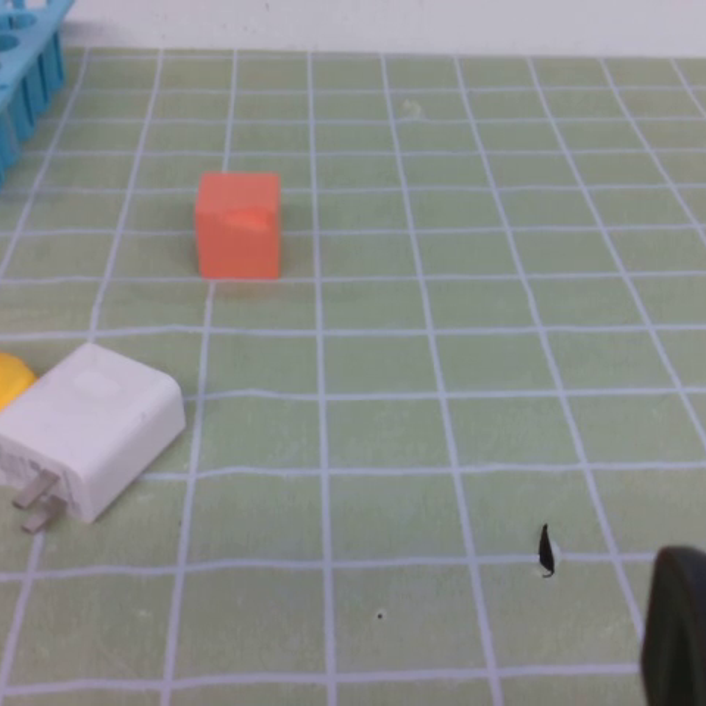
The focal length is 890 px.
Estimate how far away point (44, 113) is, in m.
0.56
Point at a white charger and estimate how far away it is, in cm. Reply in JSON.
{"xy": [86, 427], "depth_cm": 31.3}
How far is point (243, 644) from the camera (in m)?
0.28
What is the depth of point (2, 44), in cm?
52.8
